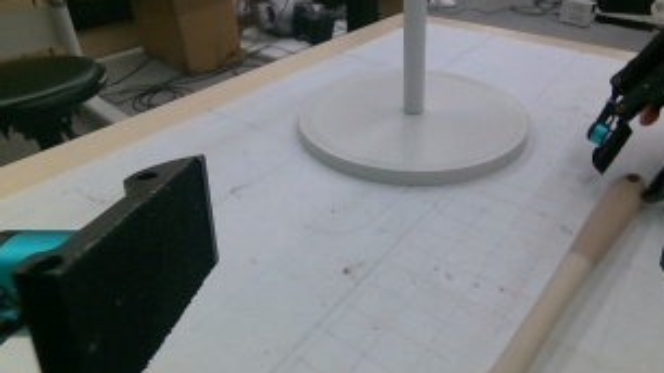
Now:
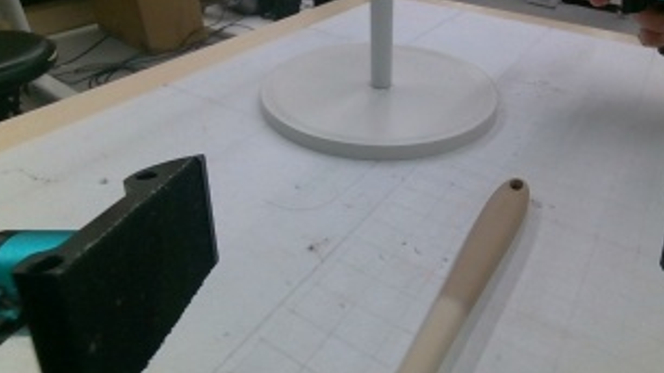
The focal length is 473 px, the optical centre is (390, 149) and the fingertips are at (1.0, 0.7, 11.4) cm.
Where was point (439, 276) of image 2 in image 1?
[470, 301]
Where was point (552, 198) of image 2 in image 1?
[582, 225]
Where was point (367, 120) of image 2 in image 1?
[400, 145]
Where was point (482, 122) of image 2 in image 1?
[513, 148]
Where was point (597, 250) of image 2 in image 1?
[629, 279]
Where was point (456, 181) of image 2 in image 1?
[487, 207]
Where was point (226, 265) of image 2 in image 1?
[264, 286]
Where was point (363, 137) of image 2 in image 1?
[396, 163]
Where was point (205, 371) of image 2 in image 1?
out of view
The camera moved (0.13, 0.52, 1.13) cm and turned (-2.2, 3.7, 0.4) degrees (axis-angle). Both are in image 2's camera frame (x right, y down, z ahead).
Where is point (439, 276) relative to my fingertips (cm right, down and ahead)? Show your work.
In image 1: (470, 301)
Lens distortion: small
Without the rotation = (470, 301) rotated by (2.2, -3.7, -0.4) degrees = (439, 280)
Shift in y = 280 − 276 = 4 px, too small to triangulate
Depth by eye ≈ 25.2 cm
Right of the camera = (x − centre x) × depth ÷ focal length = (439 − 390) × 25.2 ÷ 473 = 2.6 cm
Down from the camera = (y − centre y) × depth ÷ focal length = (276 − 149) × 25.2 ÷ 473 = 6.8 cm
From the fingertips = (right, down, depth) − fingertips = (2.6, 6.8, 25.2) − (1.0, 0.7, 11.4) = (1.6, 6.1, 13.8) cm
Between the fingers? no
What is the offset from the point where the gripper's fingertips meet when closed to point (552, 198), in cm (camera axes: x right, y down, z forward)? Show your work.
In image 1: (582, 225)
Lens distortion: small
Without the rotation = (582, 225) rotated by (2.2, -3.7, -0.4) degrees = (547, 204)
Shift in y = 204 − 198 = 6 px, too small to triangulate
Depth by eye ≈ 31.3 cm
Right of the camera = (x − centre x) × depth ÷ focal length = (552 − 390) × 31.3 ÷ 473 = 10.7 cm
Down from the camera = (y − centre y) × depth ÷ focal length = (198 − 149) × 31.3 ÷ 473 = 3.2 cm
From the fingertips = (right, down, depth) − fingertips = (10.7, 3.2, 31.3) − (1.0, 0.7, 11.4) = (9.7, 2.5, 19.9) cm
Between the fingers? no
